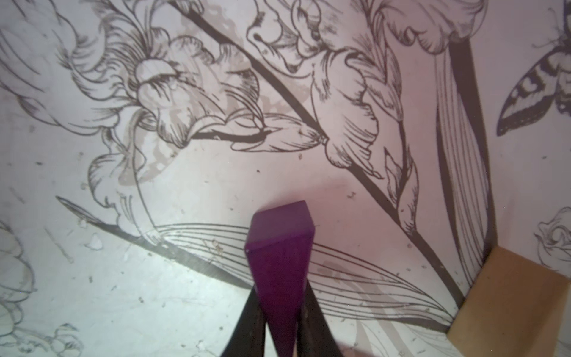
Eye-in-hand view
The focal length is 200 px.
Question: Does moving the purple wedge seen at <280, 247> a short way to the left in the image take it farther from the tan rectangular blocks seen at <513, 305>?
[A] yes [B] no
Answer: A

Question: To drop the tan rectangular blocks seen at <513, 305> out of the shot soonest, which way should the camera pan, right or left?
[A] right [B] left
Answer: B

